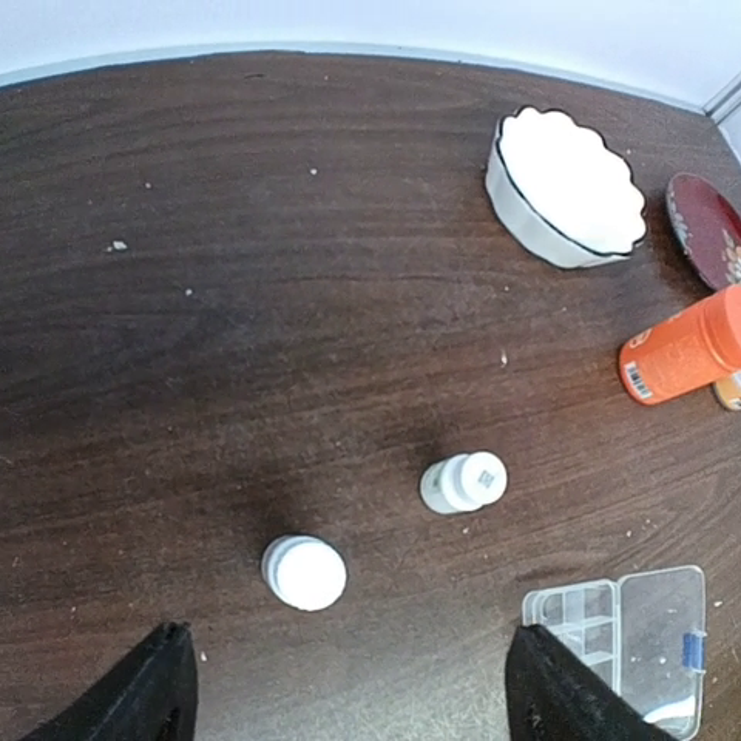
To get the lid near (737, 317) out of the picture by the longest sideways route, do I slide it left or right?
A. left
B. right
=> A.
If the gripper moved right, as seen from its wrist camera, would that carry it toward the lid?
A. yes
B. no
=> A.
